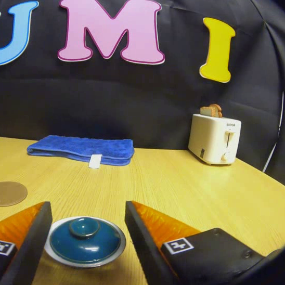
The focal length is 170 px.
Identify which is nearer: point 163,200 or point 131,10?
point 163,200

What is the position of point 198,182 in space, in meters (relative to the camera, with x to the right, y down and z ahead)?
(0.156, 0.117, 0.417)

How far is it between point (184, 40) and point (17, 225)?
0.701 meters

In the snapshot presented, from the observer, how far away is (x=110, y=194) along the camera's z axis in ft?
1.045

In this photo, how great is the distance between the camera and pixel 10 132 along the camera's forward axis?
559 millimetres

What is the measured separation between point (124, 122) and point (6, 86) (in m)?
0.502

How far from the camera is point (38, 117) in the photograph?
55.4 cm

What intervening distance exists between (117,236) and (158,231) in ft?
0.168

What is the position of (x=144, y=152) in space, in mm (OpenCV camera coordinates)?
(10, 43, 669)

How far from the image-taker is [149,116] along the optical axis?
2.090 ft

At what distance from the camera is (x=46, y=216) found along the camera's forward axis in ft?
0.364

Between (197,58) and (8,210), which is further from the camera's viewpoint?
(197,58)

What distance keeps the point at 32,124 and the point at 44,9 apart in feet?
1.782

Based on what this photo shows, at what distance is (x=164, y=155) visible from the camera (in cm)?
64.8

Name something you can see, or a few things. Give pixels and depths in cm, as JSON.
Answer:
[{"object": "teacup", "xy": [85, 241], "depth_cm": 10.9}]

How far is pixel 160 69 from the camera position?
1.813 ft

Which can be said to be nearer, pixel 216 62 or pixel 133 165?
pixel 133 165

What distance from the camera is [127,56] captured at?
1.654 ft
